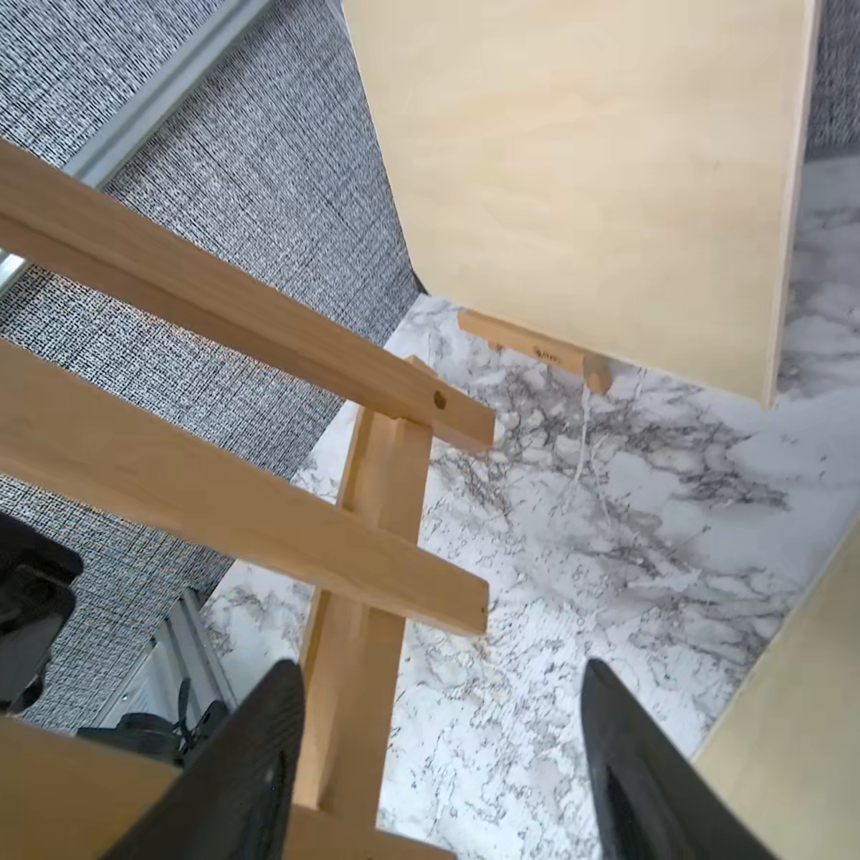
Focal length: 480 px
Is the board at <590, 135> leftwards compared to the claw? Return a boolean.
=> false
up or down in the cam view to aim at the board at <590, 135>
=> Direction: up.
What's the approach distance from the fingertips to the board at <590, 135>? (Unit: cm)
=> Roughly 30.6 centimeters.
